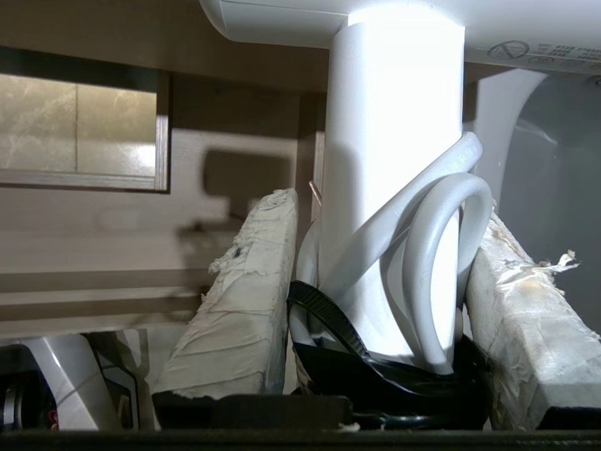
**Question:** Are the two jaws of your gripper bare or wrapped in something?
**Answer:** They are wrapped in worn, wrinkled whitish tape.

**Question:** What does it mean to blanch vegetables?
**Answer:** Boil them briefly, then chill them quickly

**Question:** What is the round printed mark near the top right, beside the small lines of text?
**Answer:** It looks like a prohibition symbol, a circle with a slash through it.

**Question:** I want to know how far the spot @ [65, 250] is from the camera. I need it in inches. No need to be exact. Write numbers in words.
**Answer:** twenty-eight inches

**Question:** Does pixel [60, 316] appear deeper in the image than pixel [11, 262]?
**Answer:** no

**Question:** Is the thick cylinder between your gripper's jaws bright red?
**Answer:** No, it's white.

